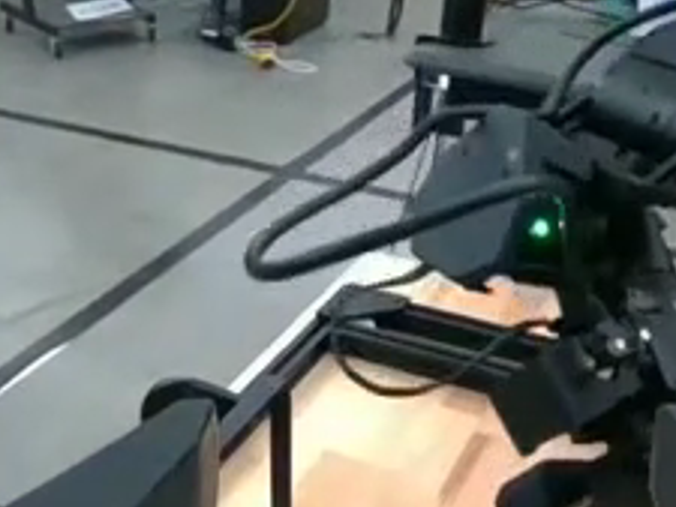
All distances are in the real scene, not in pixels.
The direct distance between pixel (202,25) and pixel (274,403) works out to 14 ft.
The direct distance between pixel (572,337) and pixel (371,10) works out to 16 ft.
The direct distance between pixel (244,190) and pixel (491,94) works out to 7 ft.
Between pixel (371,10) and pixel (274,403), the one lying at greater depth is pixel (371,10).
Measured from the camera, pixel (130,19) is 15 ft away.
